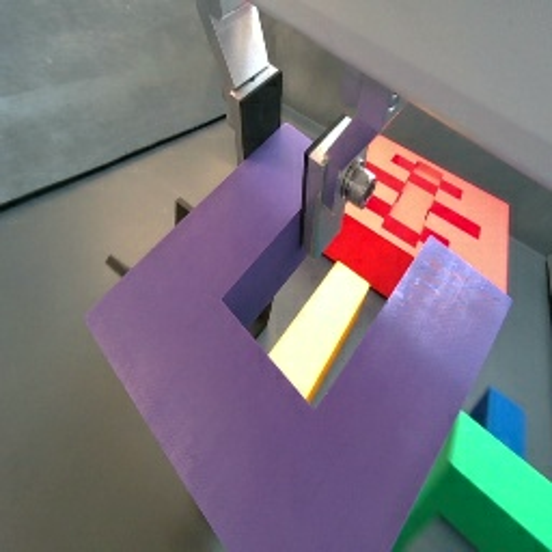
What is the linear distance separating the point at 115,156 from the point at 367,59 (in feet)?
1.396

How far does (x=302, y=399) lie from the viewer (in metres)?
0.103

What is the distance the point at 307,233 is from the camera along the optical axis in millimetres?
140

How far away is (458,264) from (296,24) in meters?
0.087

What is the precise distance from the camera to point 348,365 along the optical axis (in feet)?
0.356

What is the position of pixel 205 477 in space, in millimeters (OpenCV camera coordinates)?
(-18, 43, 96)

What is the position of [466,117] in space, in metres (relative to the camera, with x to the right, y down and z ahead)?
(0.038, -0.023, 0.064)

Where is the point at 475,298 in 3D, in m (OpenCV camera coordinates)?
(0.072, 0.006, 0.117)

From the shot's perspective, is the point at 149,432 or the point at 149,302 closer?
the point at 149,302

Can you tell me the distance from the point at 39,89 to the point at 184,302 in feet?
1.255

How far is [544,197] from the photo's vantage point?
51.7 centimetres

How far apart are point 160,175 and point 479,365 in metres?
0.415

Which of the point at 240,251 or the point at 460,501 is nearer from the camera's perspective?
the point at 240,251

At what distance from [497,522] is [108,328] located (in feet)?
0.596

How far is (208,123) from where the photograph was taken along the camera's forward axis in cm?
56.3

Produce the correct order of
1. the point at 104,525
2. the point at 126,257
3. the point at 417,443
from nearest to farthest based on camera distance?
the point at 417,443 → the point at 104,525 → the point at 126,257

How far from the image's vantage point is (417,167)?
515 mm

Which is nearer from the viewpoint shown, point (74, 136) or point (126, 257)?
point (126, 257)

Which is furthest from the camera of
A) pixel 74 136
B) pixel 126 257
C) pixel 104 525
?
pixel 74 136

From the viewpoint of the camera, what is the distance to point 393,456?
95 millimetres

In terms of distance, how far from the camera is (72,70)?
16.00 inches

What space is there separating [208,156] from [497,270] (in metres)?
0.389

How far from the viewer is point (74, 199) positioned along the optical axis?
37.7cm
